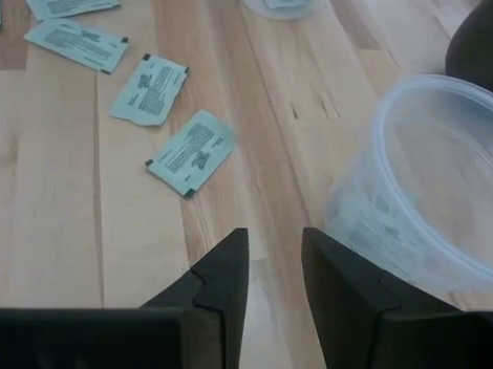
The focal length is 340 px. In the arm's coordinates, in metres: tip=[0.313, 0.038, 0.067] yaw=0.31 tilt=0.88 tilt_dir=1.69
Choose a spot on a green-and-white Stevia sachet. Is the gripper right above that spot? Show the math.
Green-and-white Stevia sachet: at (85, 44)
Spot straight below the gripper: (227, 293)
Error right in the image ~ -0.107 m
Error up in the image ~ 0.167 m
Image right, in the arm's axes = (cos(yaw), sin(yaw)) = (cos(0.31), sin(0.31)) = (0.952, 0.305)
Image up, in the arm's axes = (-sin(yaw), cos(yaw)) = (-0.305, 0.952)
Move = error right * image right + error up * image up = -0.107 * (0.952, 0.305) + 0.167 * (-0.305, 0.952) = (-0.153, 0.126) m
Target = tip + move = (0.313, 0.038) + (-0.153, 0.126) = (0.160, 0.164) m
Length of the move = sqrt((-0.153)**2 + 0.126**2) = 0.198 m
Lined up (within 0.02 m)? 0.198 >= 0.02, so no
